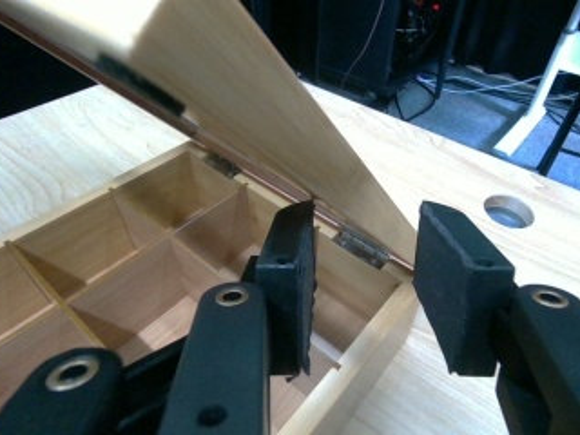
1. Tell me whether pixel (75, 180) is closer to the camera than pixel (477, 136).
yes
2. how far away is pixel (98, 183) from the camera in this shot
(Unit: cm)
About 42.2 cm.
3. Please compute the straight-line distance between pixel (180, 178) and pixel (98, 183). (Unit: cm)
My estimate is 12.8 cm.
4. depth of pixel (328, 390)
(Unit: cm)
Roughly 18.8 cm from the viewpoint.
